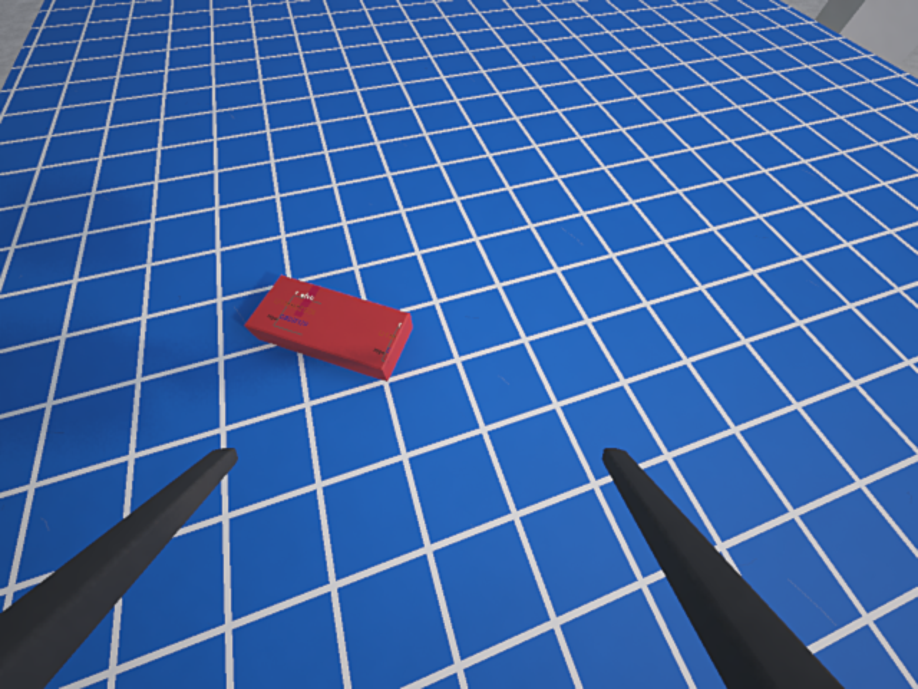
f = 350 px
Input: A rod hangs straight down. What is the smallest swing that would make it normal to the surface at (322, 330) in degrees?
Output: 0
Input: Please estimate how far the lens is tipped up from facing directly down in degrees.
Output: 28
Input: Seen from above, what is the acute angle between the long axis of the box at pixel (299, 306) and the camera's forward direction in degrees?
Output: 74
